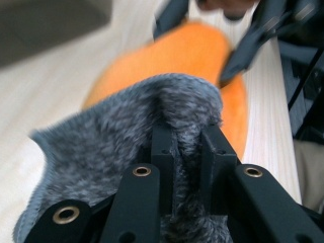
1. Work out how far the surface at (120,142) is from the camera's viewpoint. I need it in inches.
3.9 in
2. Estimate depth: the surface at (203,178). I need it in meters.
0.085 m
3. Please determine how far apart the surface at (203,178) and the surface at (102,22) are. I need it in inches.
11.8 in
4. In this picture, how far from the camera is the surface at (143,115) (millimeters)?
96 mm
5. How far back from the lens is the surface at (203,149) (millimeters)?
89 mm
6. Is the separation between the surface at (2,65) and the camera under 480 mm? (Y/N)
Y
